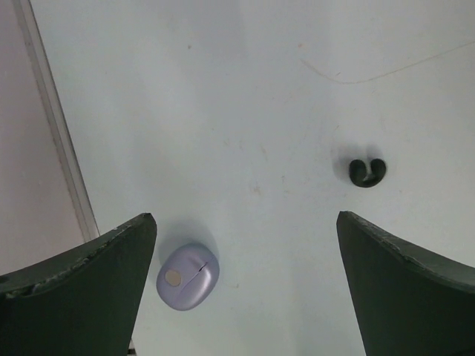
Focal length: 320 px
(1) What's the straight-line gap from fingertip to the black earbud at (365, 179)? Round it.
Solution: 5 in
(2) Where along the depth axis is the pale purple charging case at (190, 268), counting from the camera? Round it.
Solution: 11 in
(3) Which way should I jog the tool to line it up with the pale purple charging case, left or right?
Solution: left
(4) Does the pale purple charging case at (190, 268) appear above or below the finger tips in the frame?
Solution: below
